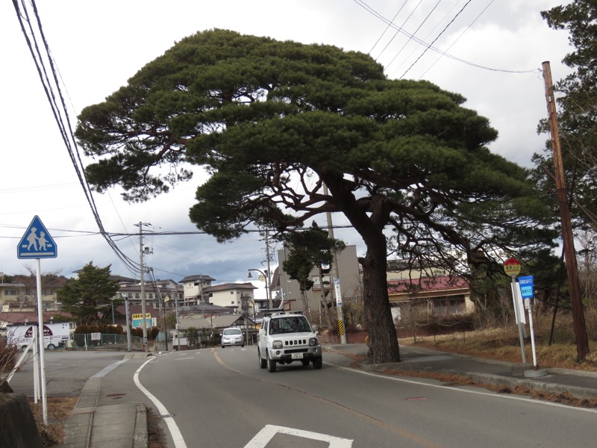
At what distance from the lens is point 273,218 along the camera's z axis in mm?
19531

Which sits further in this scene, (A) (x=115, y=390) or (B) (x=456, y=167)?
(A) (x=115, y=390)

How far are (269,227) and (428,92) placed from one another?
782 cm

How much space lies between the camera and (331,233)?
27906mm

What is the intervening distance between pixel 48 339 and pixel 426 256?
18.4 meters

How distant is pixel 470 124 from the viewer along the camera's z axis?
1469 centimetres

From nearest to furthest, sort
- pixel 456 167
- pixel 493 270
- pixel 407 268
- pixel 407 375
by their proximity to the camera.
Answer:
pixel 456 167 < pixel 407 375 < pixel 493 270 < pixel 407 268

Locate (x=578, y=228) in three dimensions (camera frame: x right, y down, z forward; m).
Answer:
(9.14, 0.13, 18.61)

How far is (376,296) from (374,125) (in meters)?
6.42

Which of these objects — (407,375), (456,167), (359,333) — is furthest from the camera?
(359,333)

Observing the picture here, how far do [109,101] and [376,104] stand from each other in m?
7.27

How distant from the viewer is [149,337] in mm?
68250

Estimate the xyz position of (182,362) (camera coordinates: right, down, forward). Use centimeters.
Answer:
(-540, 644, 2656)

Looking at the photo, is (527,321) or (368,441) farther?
(527,321)

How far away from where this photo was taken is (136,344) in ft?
194

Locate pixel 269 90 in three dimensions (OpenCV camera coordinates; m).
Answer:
(-0.77, -3.46, 14.82)

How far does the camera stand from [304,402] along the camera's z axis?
1146cm

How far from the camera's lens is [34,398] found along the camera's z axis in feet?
40.9

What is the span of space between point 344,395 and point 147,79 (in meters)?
9.64

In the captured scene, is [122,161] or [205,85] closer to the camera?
[205,85]

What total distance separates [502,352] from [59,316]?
59.2 metres

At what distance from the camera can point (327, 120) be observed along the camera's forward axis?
1309cm

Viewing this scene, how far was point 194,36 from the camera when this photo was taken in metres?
16.3
